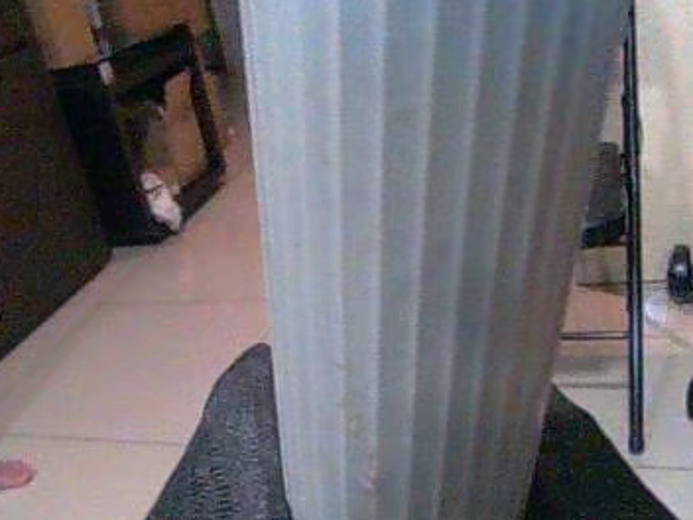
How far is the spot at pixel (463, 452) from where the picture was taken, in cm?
5.8 centimeters
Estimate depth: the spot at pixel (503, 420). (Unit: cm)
5.8 centimeters
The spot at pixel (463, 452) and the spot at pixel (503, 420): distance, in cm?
0.4 centimeters
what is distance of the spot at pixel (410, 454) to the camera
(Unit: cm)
5.7 centimeters
